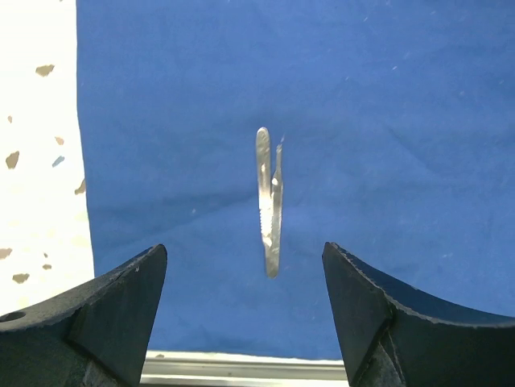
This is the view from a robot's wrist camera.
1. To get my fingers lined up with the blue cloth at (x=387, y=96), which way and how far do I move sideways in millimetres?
Right: 117mm.
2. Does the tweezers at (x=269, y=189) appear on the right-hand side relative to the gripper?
Yes.
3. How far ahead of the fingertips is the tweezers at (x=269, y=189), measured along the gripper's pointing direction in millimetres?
116mm.
